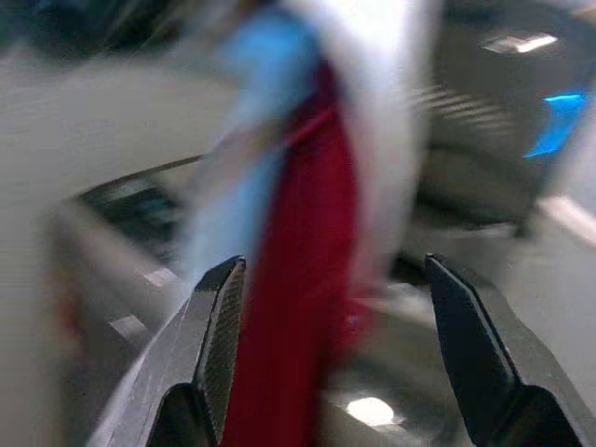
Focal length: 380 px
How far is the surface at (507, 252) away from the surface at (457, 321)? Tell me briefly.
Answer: Around 47.3 centimeters, point to point.
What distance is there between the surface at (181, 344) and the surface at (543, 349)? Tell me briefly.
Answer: roughly 7.2 centimeters
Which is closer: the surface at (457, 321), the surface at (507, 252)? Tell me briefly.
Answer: It's the surface at (457, 321).
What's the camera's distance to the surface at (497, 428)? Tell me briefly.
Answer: Its depth is about 7.3 centimeters.
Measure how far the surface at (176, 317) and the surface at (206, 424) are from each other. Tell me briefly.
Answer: It's about 2.3 centimeters.
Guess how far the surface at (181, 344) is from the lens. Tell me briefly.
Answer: Somewhere near 7.4 centimeters.
